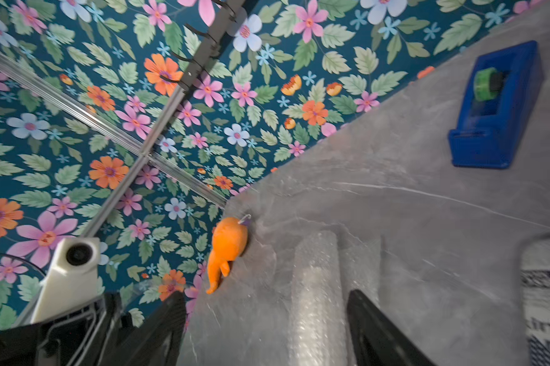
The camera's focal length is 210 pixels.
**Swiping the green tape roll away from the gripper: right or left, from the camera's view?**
right

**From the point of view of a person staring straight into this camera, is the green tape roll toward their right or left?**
left

